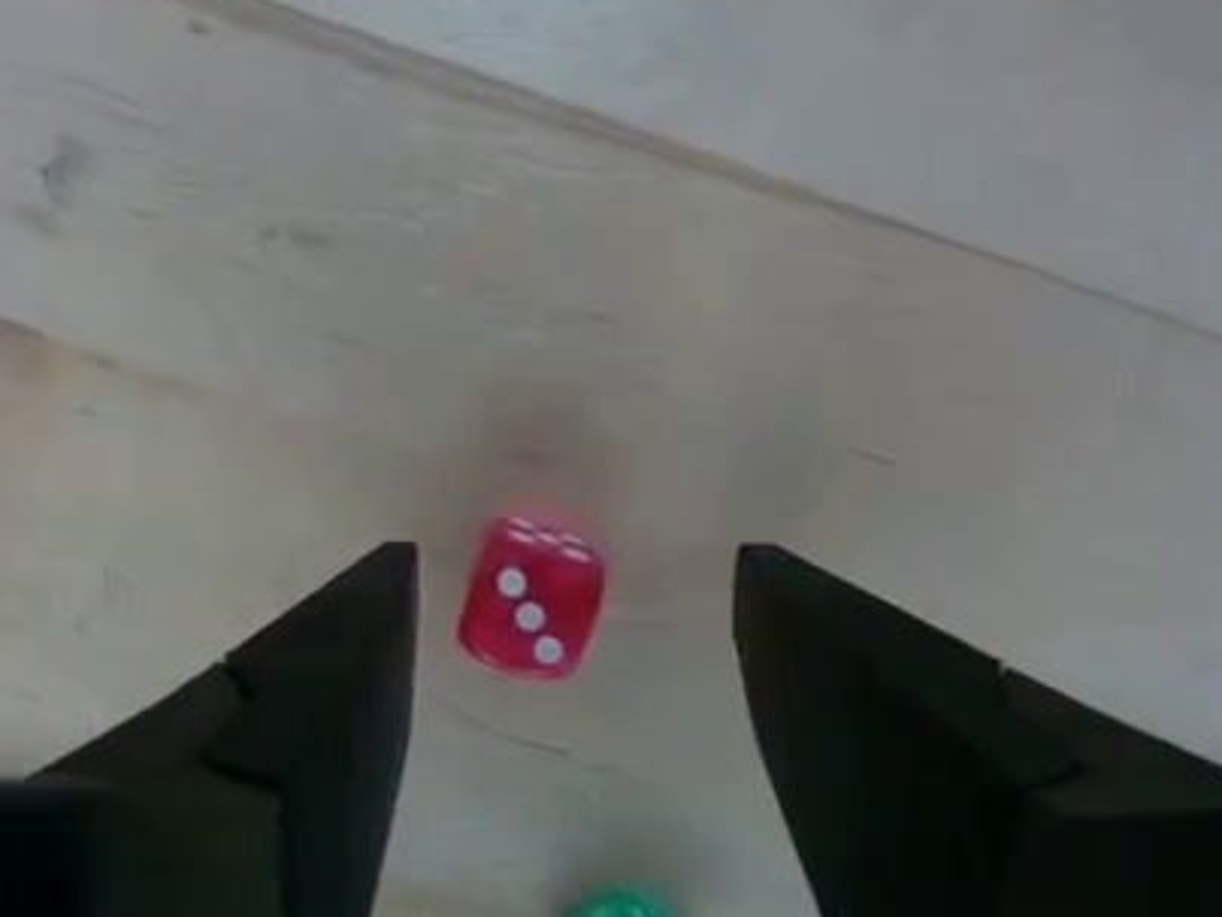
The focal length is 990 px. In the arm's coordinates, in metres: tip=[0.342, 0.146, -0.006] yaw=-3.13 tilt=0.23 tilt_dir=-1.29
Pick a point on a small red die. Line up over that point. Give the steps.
Small red die: pixel (527, 594)
Going straight down, the gripper lands at: (580, 578)
Offset right in the image ~ -0.006 m
Offset up in the image ~ 0.000 m
Image right, in the arm's axes = (cos(yaw), sin(yaw)) = (cos(-3.13), sin(-3.13)) = (-1.000, -0.012)
Image up, in the arm's axes = (-sin(yaw), cos(yaw)) = (0.012, -1.000)
Move = offset right * image right + offset up * image up = -0.006 * (-1.000, -0.012) + 0.000 * (0.012, -1.000) = (0.006, 0.000) m
New position = tip + move = (0.342, 0.146) + (0.006, 0.000) = (0.348, 0.146) m
Length of the move = sqrt(0.006**2 + 0.000**2) = 0.006 m
Lined up before the move (within 0.02 m)? 0.006 < 0.02, so yes
